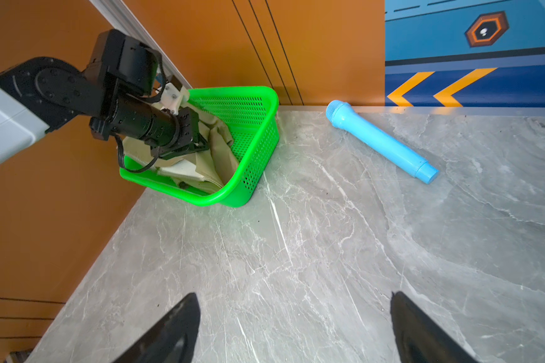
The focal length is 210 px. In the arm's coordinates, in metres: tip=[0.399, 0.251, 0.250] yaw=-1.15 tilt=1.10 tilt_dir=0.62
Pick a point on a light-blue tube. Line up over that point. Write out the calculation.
Light-blue tube: at (342, 115)
Going straight down, the gripper lands at: (355, 323)
Offset right in the image ≈ 0.032 m, ignoring height (the point only appears left of the landing spot because of the viewpoint)
Offset up in the image ≈ 0.317 m
Image right, in the arm's axes = (cos(yaw), sin(yaw)) = (cos(-1.15), sin(-1.15)) = (0.408, -0.913)
Image up, in the arm's axes = (-sin(yaw), cos(yaw)) = (0.913, 0.408)
Move = offset right * image right + offset up * image up = 0.032 * (0.408, -0.913) + 0.317 * (0.913, 0.408) = (0.302, 0.100) m
Target = tip + move = (0.399, 0.251) + (0.302, 0.100) = (0.701, 0.351) m
Length of the move = sqrt(0.302^2 + 0.100^2) = 0.318 m
Lined up before moving (within 0.02 m)? 0.318 >= 0.02, so no
